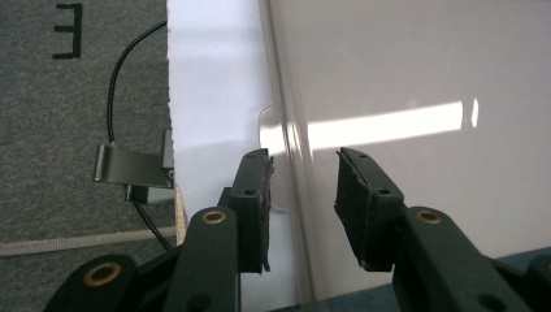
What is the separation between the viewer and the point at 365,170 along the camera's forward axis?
83 mm

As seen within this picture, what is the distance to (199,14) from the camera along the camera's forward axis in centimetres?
14.6

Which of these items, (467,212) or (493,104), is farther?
(493,104)

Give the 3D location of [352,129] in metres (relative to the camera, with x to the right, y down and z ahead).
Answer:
(0.035, -0.012, 0.130)

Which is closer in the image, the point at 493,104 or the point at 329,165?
the point at 329,165

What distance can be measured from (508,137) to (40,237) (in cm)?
87.6

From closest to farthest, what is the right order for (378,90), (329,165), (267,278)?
(267,278), (329,165), (378,90)

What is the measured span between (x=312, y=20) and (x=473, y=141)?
10.7 cm

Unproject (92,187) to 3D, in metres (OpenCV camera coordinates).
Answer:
(-0.464, 0.080, 0.708)

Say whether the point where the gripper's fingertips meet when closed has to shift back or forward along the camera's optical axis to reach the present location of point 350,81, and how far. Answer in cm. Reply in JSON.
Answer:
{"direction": "forward", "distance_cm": 2.7}

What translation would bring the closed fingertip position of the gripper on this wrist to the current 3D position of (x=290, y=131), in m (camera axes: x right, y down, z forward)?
(-0.004, -0.018, 0.005)

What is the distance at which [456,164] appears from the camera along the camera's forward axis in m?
0.14

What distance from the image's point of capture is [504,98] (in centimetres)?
16.3

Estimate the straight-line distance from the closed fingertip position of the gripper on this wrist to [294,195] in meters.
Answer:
0.01

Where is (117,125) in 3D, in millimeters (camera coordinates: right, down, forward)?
(-431, -83, 762)

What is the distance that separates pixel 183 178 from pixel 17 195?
814 millimetres

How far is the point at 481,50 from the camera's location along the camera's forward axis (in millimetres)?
172

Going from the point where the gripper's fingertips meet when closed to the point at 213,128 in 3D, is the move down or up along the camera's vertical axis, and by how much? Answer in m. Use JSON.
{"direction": "up", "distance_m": 0.020}

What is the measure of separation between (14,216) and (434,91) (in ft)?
2.91

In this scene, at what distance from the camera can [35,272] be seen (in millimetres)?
638

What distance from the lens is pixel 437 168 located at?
0.14 meters

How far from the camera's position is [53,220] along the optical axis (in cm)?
67.4

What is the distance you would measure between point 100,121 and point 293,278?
2.716 feet

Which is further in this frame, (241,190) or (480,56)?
(480,56)

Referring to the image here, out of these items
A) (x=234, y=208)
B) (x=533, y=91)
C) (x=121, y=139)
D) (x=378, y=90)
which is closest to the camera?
(x=234, y=208)

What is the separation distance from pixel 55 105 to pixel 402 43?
0.89 meters

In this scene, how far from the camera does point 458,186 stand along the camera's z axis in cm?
13.4
